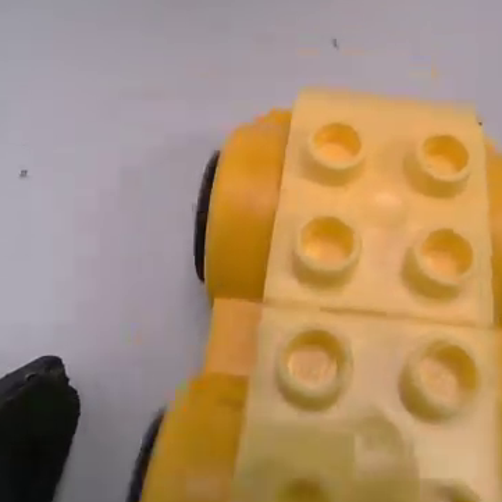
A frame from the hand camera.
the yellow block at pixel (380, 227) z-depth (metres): 0.078
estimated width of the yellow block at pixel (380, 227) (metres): 0.031
